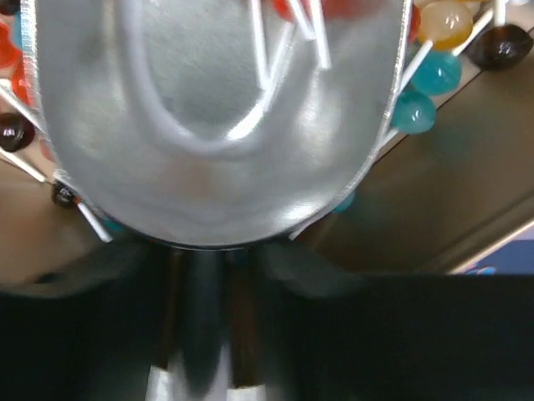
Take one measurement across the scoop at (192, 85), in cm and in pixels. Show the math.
Real span ≈ 8.0 cm
Edges: (34, 85), (397, 85)
Span in the image = 397 - 34 = 363 px
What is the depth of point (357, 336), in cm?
4.6
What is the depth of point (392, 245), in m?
0.119
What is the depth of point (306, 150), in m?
0.103
